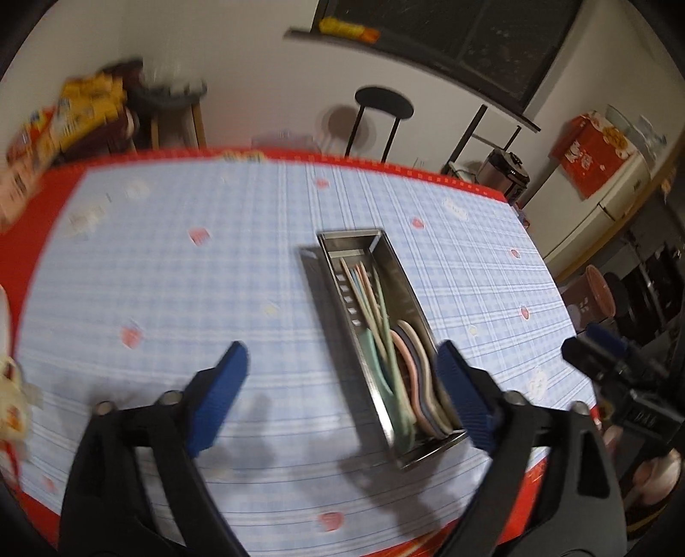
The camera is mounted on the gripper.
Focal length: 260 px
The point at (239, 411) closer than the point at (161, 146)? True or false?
True.
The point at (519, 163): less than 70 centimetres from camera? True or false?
False.
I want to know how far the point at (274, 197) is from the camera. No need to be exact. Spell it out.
Thirty-nine centimetres.
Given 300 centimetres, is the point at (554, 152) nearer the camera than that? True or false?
True.
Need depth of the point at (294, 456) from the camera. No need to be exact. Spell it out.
Twenty-one centimetres.
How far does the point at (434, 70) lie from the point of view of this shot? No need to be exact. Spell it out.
Ninety centimetres.
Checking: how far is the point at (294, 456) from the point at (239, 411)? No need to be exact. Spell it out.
Seven centimetres.
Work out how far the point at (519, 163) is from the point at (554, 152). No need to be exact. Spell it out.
Seventy-two centimetres.
